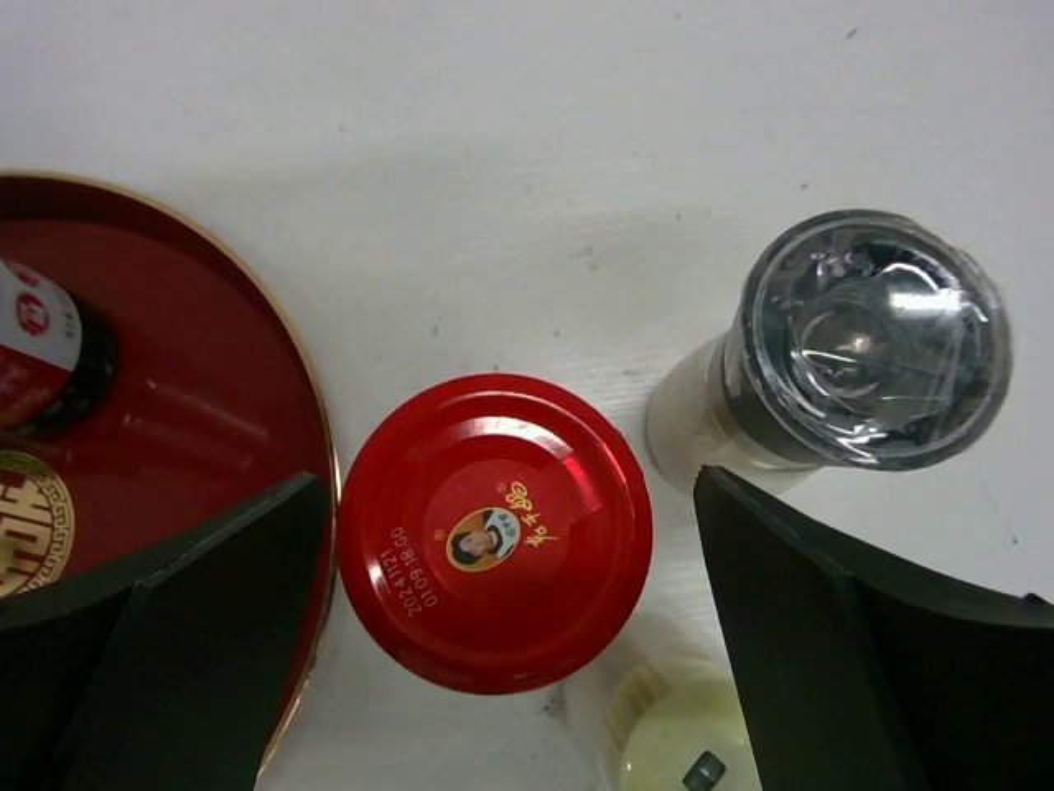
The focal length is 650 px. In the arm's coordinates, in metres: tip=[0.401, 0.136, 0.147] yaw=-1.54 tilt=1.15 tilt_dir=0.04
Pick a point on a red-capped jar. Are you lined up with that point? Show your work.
Red-capped jar: at (496, 528)
Spot straight below the gripper: (508, 485)
Offset right in the picture ~ -0.001 m
Offset up in the picture ~ -0.011 m
Picture right, in the arm's axes = (cos(yaw), sin(yaw)) = (cos(-1.54), sin(-1.54)) = (0.031, -1.000)
Picture up, in the arm's axes = (-sin(yaw), cos(yaw)) = (1.000, 0.031)
Move = offset right * picture right + offset up * picture up = -0.001 * (0.031, -1.000) + (-0.011) * (1.000, 0.031) = (-0.011, 0.001) m
Target = tip + move = (0.401, 0.136) + (-0.011, 0.001) = (0.390, 0.137) m
Distance to move = sqrt((-0.011)**2 + 0.001**2) = 0.011 m
Lined up (within 0.02 m)? 0.011 < 0.02, so yes
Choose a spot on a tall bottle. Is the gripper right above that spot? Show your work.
Tall bottle: at (56, 341)
Spot straight below the gripper: (508, 485)
Offset right in the picture ~ -0.170 m
Offset up in the picture ~ 0.066 m
Picture right, in the arm's axes = (cos(yaw), sin(yaw)) = (cos(-1.54), sin(-1.54)) = (0.031, -1.000)
Picture up, in the arm's axes = (-sin(yaw), cos(yaw)) = (1.000, 0.031)
Move = offset right * picture right + offset up * picture up = -0.170 * (0.031, -1.000) + 0.066 * (1.000, 0.031) = (0.061, 0.172) m
Target = tip + move = (0.401, 0.136) + (0.061, 0.172) = (0.462, 0.308) m
Distance to move = sqrt(0.061**2 + 0.172**2) = 0.182 m
Lined up (within 0.02 m)? 0.182 >= 0.02, so no
